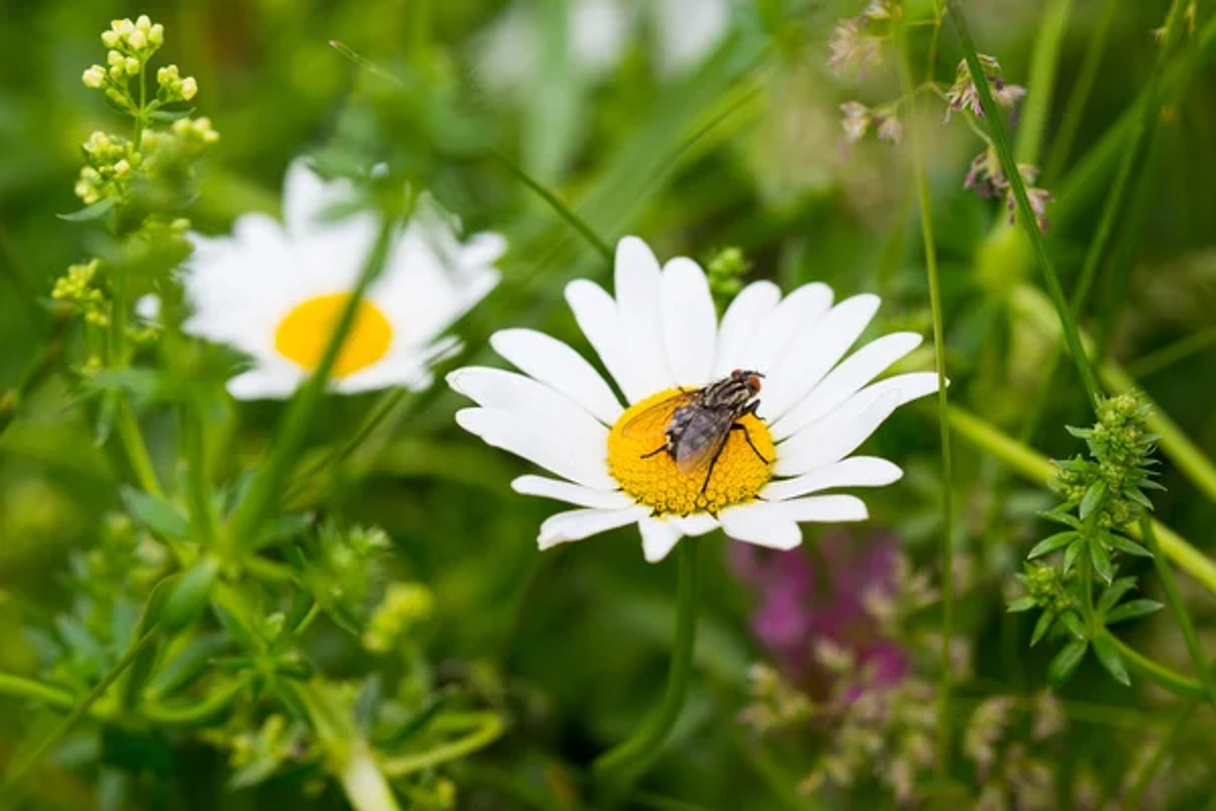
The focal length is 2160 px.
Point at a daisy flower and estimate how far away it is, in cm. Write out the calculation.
Pixel: (671, 363)
Edge pixels: (457, 416), (935, 388)
Size in pixels = sqrt((935 - 457)^2 + (416 - 388)^2) = 479 px
Real size ≈ 3.8 cm
Depth = focal length * real size / size in pixels = 2160 * 3.8 / 479 = 17.1 cm
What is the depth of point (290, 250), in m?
0.238
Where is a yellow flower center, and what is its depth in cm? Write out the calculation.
Pixel: (694, 483)
Edge pixels: (609, 457), (771, 473)
Size in pixels = sqrt((771 - 609)^2 + (473 - 457)^2) = 163 px
Real size ≈ 1.3 cm
Depth = focal length * real size / size in pixels = 2160 * 1.3 / 163 = 17.2 cm
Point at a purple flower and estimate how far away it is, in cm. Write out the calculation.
Pixel: (825, 605)
Edge pixels: (732, 548), (906, 657)
Size in pixels = sqrt((906 - 732)^2 + (657 - 548)^2) = 205 px
Real size ≈ 2.1 cm
Depth = focal length * real size / size in pixels = 2160 * 2.1 / 205 = 22.1 cm
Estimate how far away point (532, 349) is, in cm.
17.6
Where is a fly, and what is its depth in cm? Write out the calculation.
Pixel: (702, 422)
Edge pixels: (643, 455), (758, 392)
Size in pixels = sqrt((758 - 643)^2 + (455 - 392)^2) = 131 px
Real size ≈ 1.0 cm
Depth = focal length * real size / size in pixels = 2160 * 1.0 / 131 = 16.5 cm
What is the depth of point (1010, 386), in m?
0.222
